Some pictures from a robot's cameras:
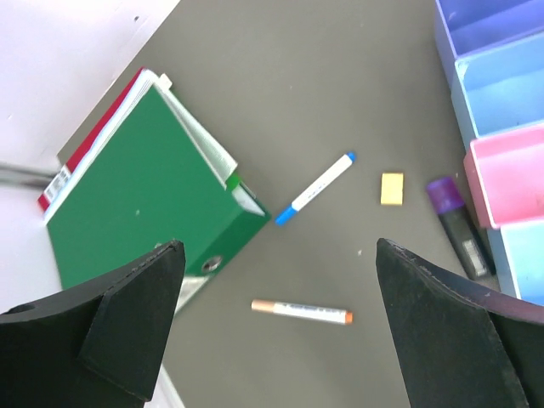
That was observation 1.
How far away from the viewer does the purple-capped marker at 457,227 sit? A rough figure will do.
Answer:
About 325 millimetres
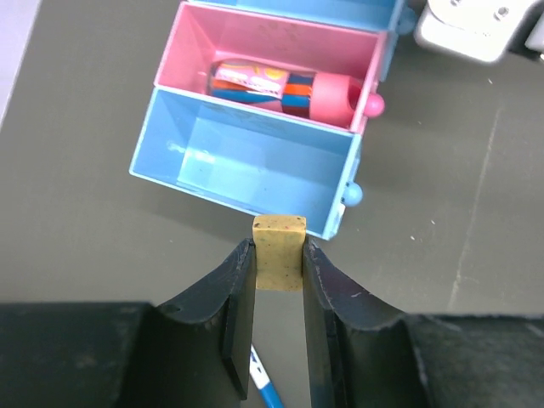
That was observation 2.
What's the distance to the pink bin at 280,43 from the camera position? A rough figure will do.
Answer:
About 281 millimetres
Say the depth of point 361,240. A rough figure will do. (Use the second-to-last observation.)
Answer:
About 375 millimetres
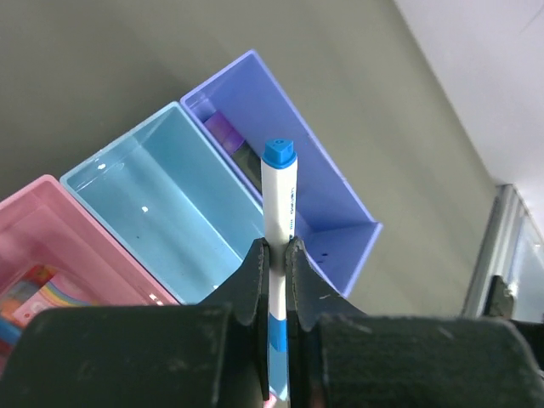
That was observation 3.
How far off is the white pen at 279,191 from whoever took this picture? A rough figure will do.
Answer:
About 120 millimetres
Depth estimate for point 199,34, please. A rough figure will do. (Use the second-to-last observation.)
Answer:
About 301 millimetres
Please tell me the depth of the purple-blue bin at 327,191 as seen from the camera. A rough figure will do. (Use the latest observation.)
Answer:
About 275 millimetres
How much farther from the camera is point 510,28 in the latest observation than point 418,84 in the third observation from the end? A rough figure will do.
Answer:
118 millimetres
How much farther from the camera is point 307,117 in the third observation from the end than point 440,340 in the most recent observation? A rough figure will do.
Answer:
385 millimetres
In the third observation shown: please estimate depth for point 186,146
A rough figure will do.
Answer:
About 205 millimetres
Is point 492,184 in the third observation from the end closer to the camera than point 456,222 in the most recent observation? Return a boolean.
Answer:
True
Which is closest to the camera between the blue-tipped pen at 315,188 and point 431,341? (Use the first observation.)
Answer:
Point 431,341
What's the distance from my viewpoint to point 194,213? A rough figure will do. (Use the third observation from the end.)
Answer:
About 393 millimetres
